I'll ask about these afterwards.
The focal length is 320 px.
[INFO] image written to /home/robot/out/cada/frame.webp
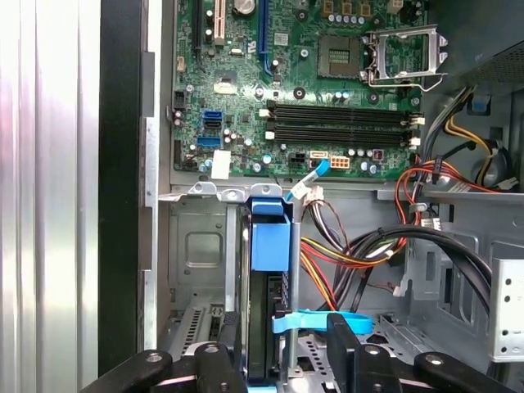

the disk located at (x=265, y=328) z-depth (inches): 7.3
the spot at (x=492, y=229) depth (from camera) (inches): 9.1
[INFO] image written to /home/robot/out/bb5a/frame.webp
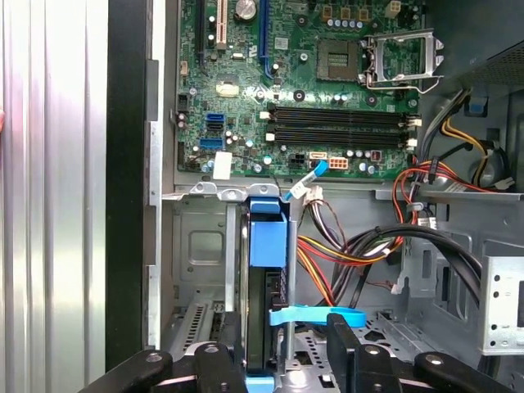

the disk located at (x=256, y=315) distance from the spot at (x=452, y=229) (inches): 7.6
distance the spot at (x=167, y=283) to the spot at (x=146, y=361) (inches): 8.1
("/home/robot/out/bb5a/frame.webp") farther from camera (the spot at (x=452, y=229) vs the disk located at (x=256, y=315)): spot at (x=452, y=229)
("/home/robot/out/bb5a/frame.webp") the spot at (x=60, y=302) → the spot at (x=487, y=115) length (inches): 19.7
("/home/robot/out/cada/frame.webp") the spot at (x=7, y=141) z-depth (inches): 12.4
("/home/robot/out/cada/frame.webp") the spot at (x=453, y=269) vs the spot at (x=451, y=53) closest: spot at (x=451, y=53)
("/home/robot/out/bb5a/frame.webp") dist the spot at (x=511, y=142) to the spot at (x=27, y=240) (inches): 20.6
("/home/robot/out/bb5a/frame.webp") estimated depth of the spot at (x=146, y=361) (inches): 4.0
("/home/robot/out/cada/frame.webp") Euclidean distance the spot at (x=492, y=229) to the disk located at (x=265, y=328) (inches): 7.1
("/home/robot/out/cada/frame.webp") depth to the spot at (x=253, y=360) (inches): 7.2
